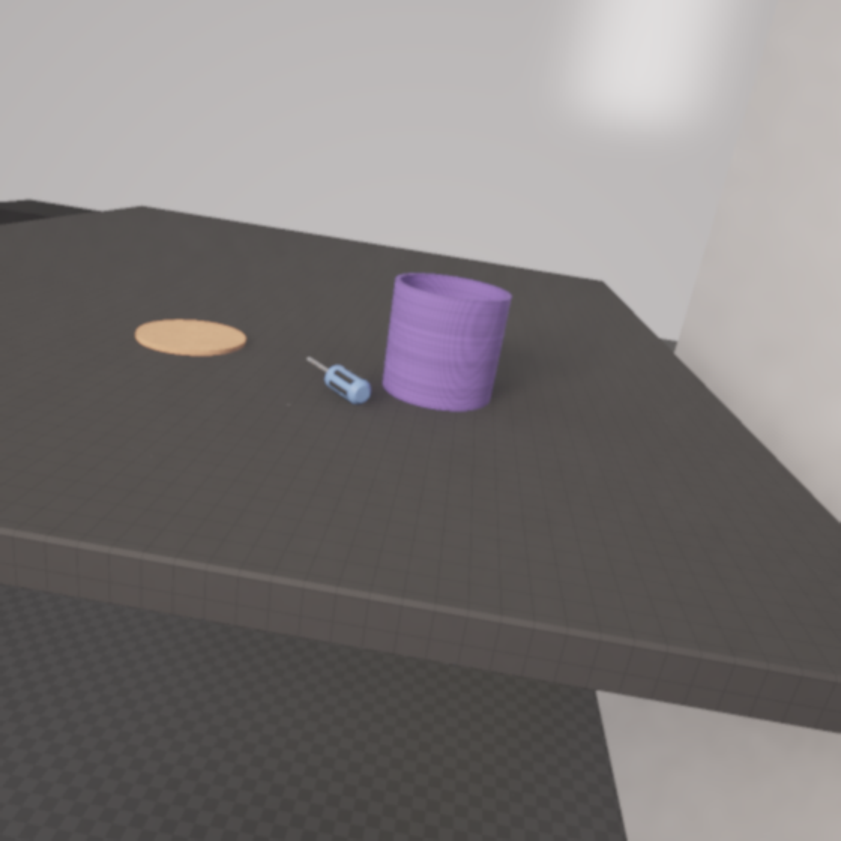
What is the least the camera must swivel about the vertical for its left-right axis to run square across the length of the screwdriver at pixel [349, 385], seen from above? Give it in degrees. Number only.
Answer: 40
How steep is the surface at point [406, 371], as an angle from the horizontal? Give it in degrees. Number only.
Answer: 89
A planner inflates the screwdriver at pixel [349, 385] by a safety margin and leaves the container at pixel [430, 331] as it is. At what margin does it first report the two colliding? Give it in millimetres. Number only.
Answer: 28
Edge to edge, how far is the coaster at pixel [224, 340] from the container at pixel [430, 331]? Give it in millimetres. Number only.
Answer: 127
